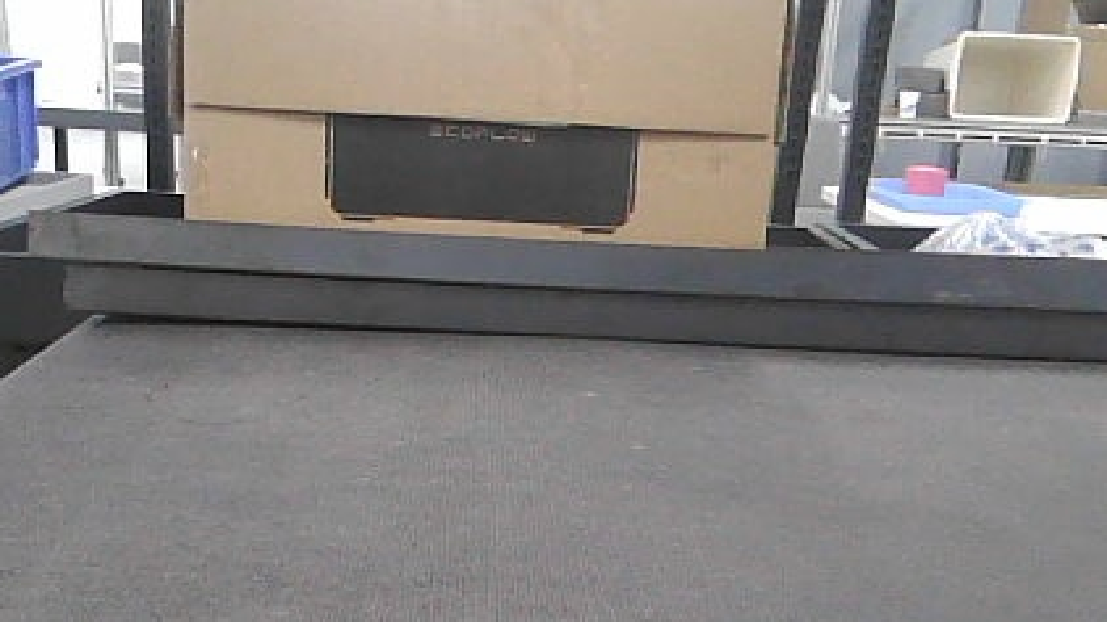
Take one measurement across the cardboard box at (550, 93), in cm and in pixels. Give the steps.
Physical span ≈ 45.7 cm
Opposite edges: (178, 75), (781, 105)
Span in pixels = √((781 - 178)² + (105 - 75)²) = 604 px
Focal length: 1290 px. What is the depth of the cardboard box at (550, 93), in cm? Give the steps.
Depth = focal length · physical span / span in pixels = 1290 · 45.7 / 604 = 97.6 cm
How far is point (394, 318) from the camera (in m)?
1.01
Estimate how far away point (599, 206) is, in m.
0.99
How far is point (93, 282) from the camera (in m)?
0.99
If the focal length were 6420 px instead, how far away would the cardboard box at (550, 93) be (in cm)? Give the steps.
Depth = focal length · physical span / span in pixels = 6420 · 45.7 / 604 = 485.8 cm
